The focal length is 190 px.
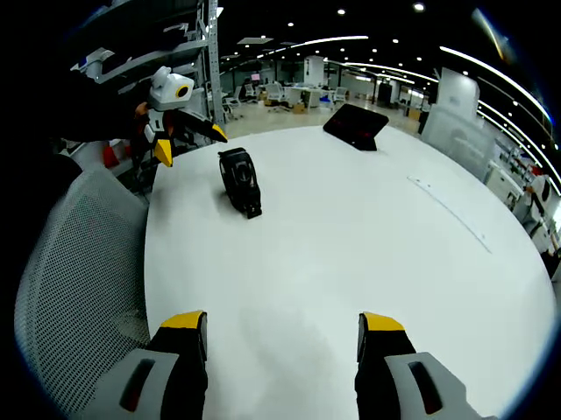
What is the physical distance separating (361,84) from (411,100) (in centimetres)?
168.2

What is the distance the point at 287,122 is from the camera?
113.95 inches

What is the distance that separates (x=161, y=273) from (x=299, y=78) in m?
6.800

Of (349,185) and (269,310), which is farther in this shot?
(349,185)

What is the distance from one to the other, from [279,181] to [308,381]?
311 millimetres

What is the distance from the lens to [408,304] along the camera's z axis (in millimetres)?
166

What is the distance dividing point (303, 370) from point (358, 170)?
37.8 cm

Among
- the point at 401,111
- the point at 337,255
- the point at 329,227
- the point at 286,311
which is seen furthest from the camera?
the point at 401,111

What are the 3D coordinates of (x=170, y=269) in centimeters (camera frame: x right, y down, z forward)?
(-14.4, 6.1, 20.4)

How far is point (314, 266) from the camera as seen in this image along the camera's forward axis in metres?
0.212

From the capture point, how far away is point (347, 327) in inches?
6.22

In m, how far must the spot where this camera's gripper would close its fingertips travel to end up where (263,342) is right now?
0.062

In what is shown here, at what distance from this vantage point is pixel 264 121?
3.006 meters

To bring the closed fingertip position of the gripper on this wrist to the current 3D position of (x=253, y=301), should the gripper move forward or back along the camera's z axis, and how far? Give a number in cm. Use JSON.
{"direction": "forward", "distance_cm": 5.6}

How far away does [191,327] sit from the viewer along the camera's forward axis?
0.250 ft

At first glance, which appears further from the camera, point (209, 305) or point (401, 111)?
point (401, 111)

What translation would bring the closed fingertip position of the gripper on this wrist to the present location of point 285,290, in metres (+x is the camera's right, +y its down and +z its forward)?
(-0.001, 0.011, 0.065)

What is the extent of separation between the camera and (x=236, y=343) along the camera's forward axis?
148mm

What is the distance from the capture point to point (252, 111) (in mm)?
3706

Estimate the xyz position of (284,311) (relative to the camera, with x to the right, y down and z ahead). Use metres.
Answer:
(0.002, 0.091, 0.173)

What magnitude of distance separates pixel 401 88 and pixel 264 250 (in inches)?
262.42

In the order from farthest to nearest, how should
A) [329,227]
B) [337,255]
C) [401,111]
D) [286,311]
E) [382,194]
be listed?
[401,111] → [382,194] → [329,227] → [337,255] → [286,311]

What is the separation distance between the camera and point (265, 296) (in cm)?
18.6

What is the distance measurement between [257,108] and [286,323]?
4.746 meters

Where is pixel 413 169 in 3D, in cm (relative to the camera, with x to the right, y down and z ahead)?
(35.6, -14.5, 39.9)

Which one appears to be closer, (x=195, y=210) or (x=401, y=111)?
(x=195, y=210)

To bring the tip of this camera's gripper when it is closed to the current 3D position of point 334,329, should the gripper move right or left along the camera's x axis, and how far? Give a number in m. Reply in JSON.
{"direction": "right", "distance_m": 0.048}
